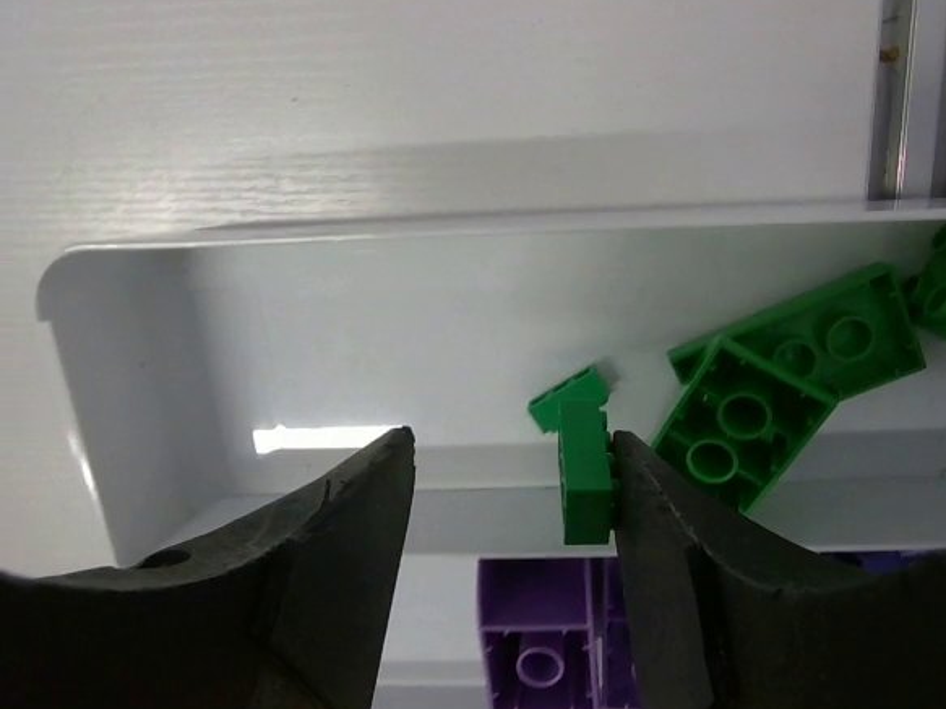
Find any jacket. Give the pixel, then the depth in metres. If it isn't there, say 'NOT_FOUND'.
NOT_FOUND

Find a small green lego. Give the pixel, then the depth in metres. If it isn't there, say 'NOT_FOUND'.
(584, 466), 0.134 m

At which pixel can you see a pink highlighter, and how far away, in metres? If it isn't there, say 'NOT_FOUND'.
NOT_FOUND

